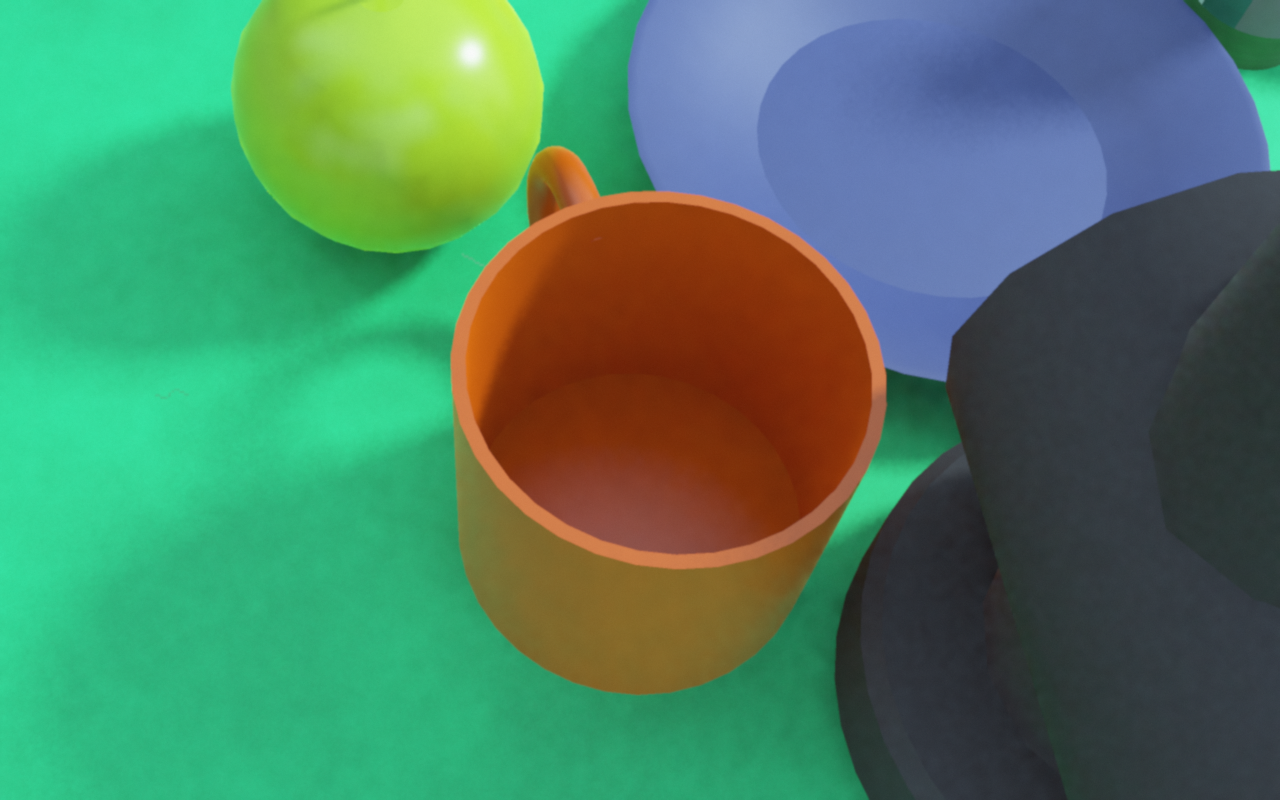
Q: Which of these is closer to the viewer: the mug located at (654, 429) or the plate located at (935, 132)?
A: the mug
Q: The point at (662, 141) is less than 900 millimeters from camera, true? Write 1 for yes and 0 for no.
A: 1
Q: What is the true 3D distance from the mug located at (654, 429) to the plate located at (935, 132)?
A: approx. 142 millimeters
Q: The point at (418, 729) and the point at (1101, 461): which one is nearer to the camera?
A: the point at (1101, 461)
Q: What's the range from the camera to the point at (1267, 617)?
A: approx. 211 millimeters
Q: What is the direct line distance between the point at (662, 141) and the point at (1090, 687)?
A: approx. 211 millimeters
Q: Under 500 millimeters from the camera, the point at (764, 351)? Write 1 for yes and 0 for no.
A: 1
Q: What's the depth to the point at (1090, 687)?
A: approx. 236 millimeters
